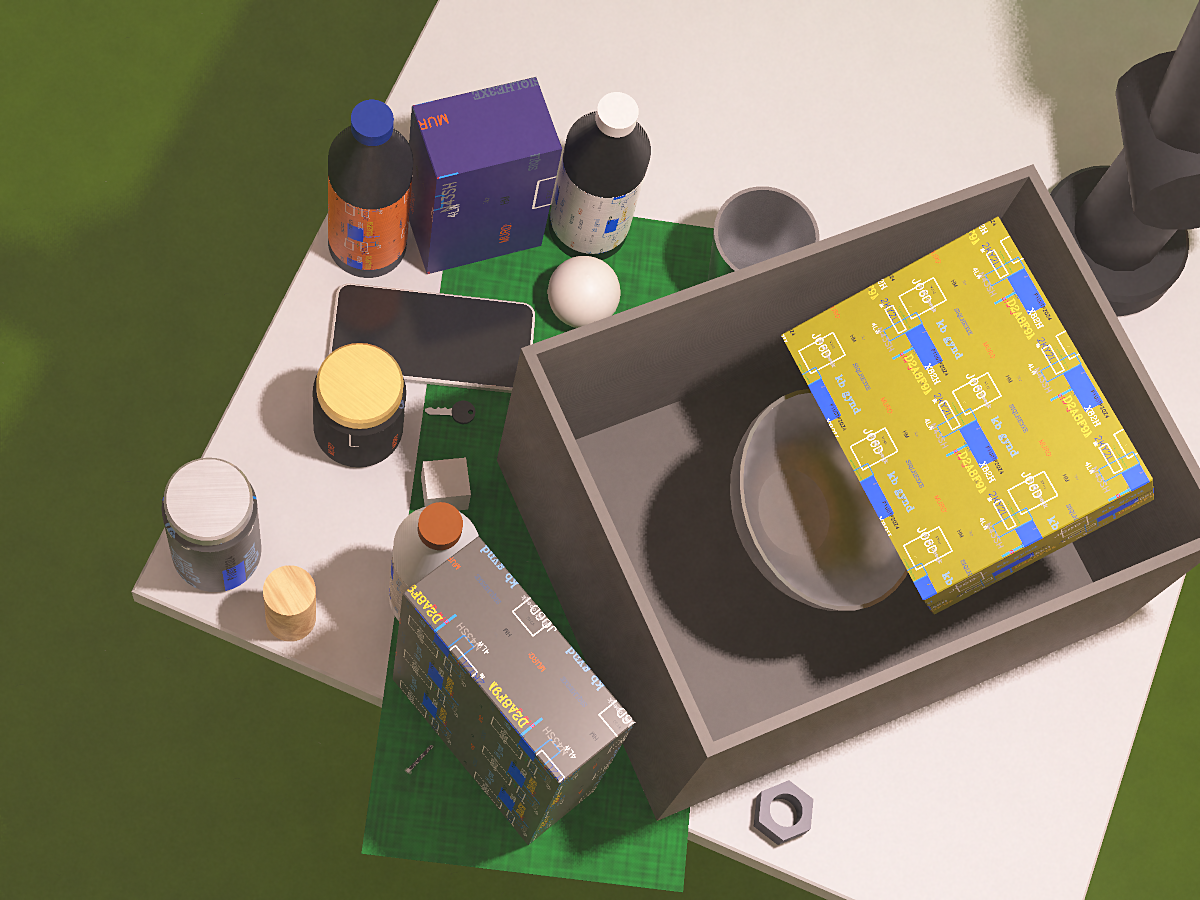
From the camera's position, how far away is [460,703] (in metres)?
1.404

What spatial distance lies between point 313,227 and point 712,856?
825 millimetres

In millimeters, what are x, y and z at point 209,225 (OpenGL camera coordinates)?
(-437, 251, -2361)

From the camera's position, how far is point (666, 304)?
143.6cm

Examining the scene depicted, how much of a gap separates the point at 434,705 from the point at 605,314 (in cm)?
34.3

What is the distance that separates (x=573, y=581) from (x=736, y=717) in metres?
0.168

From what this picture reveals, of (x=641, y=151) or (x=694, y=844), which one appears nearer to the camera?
(x=641, y=151)

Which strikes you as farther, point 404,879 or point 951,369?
point 404,879

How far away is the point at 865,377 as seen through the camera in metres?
1.430

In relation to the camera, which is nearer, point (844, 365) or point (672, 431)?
point (844, 365)

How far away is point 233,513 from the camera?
144.9cm

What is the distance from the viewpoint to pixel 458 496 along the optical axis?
1.568 metres

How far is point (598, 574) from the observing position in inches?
56.44

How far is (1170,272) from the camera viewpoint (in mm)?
1706

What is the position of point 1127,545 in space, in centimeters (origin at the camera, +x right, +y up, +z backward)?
(39.1, -7.1, -156.3)

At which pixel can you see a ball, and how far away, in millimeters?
(583, 291), 1615 millimeters

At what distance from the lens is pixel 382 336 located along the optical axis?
1632 mm

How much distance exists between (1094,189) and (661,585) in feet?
1.541
